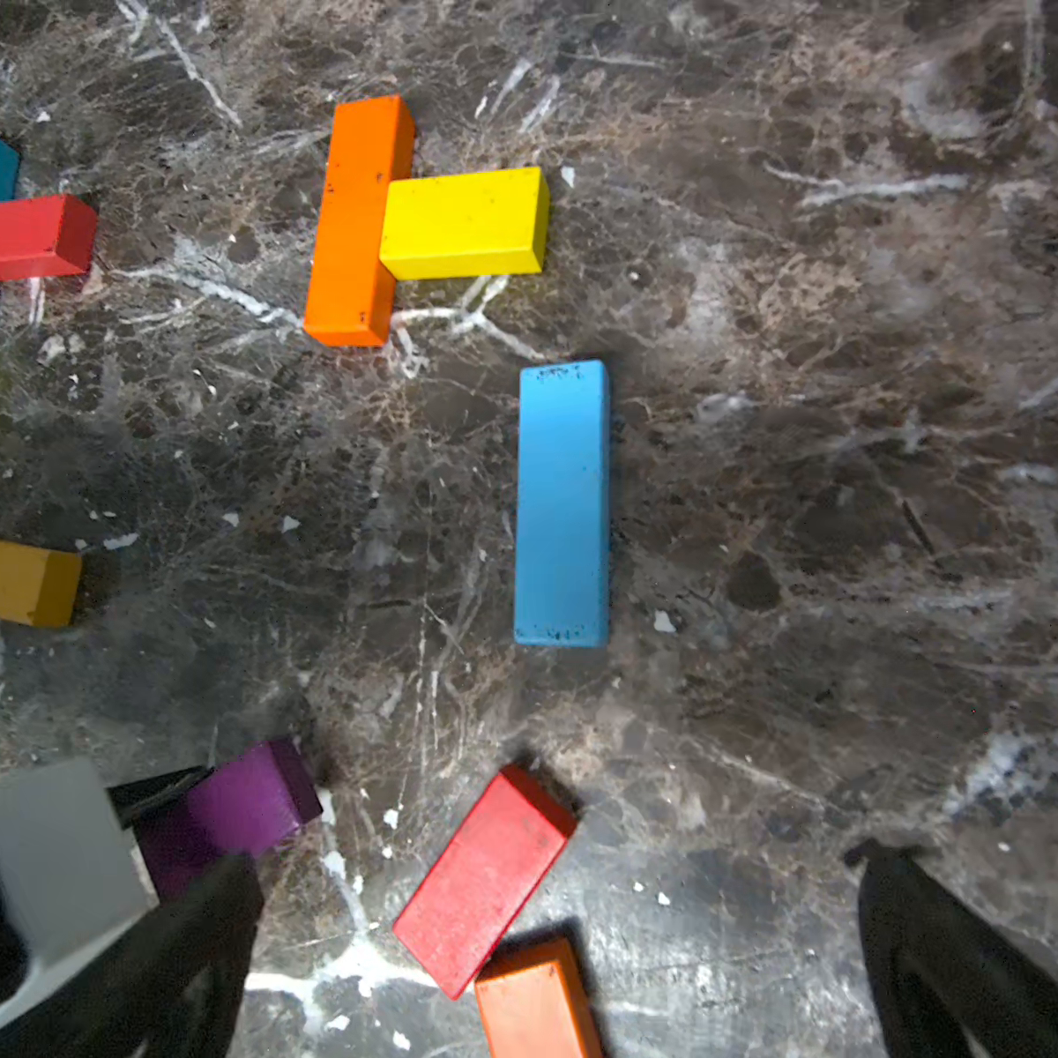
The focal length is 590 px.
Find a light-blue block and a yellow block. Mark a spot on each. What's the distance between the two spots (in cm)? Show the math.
Light-blue block: at (563, 394), depth ≈ 19.6 cm
Yellow block: at (463, 226), depth ≈ 21.4 cm
Difference in the image plane ≈ 7.0 cm
Depth difference = 21.4 − 19.6 = 1.8 cm
Total distance = √(difference in the image plane² + depth difference²) = √(7.0² + 1.8²) = 7.2 cm
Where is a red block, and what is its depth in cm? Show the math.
Location: (510, 839)
Opposite edges: (422, 966), (544, 790)
Size in pixels = √((544 − 422)² + (966 − 790)²) = 214 px
Real size ≈ 6.4 cm
Distance = focal length × real size / size in pixels = 590 × 6.4 / 214 = 17.6 cm
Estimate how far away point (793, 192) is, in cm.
19.9
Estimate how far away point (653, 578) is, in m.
0.196
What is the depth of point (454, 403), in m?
0.223
